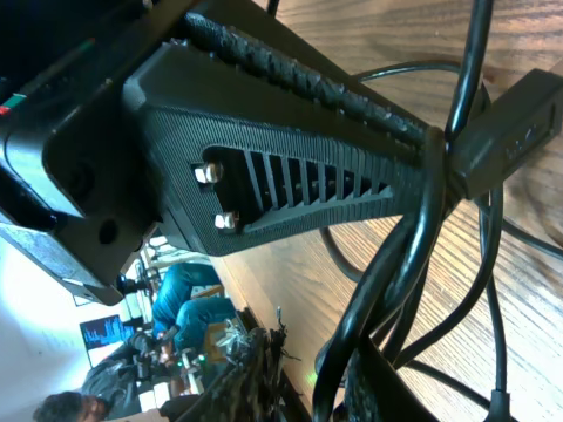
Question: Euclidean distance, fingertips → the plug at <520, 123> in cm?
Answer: around 7.4 centimetres

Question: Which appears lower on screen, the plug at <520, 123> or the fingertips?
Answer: the fingertips

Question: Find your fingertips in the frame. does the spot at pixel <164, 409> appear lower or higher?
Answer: lower

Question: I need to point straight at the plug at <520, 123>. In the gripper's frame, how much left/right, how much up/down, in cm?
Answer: 4.8 centimetres right, 5.2 centimetres up

